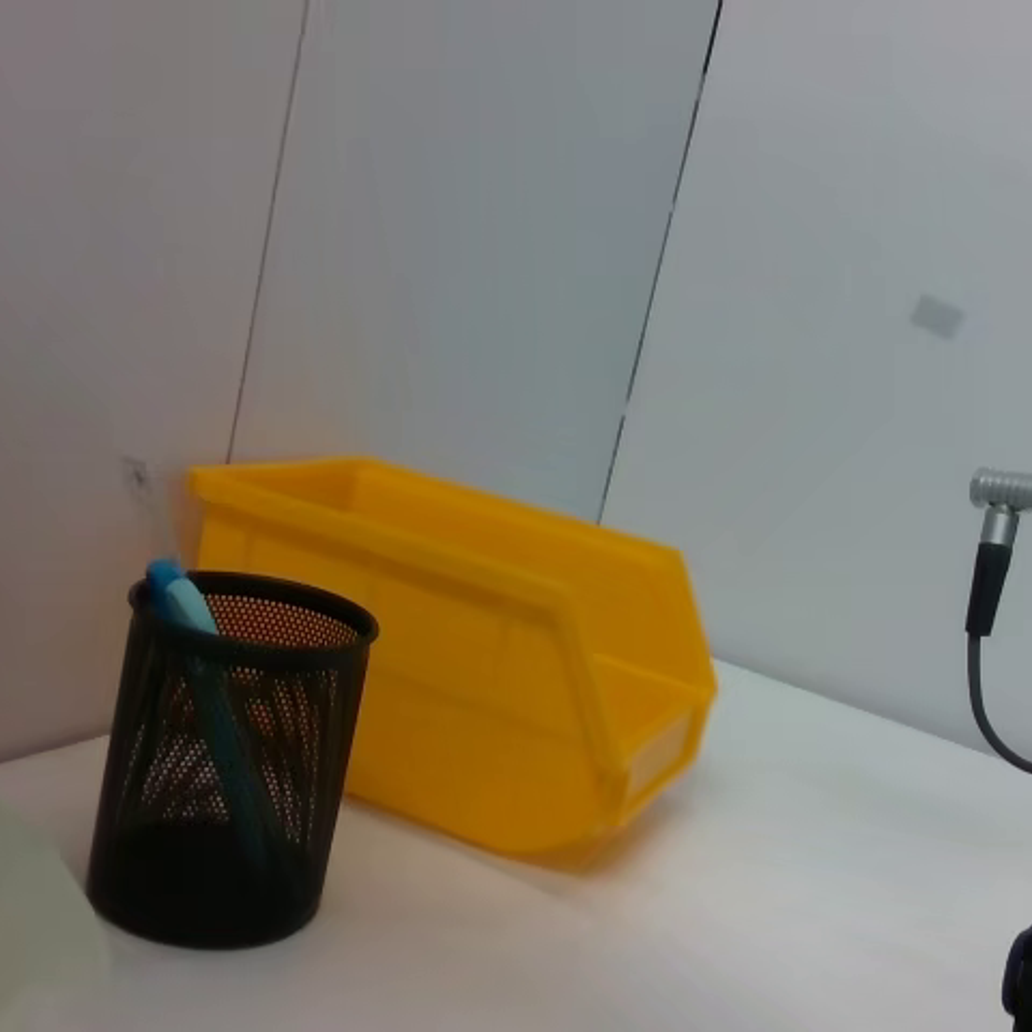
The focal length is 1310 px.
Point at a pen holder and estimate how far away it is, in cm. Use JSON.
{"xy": [222, 753], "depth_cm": 41.3}
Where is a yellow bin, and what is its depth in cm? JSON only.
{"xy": [471, 648], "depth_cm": 51.9}
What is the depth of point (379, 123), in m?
0.62
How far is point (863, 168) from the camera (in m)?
0.86
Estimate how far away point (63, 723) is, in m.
0.55
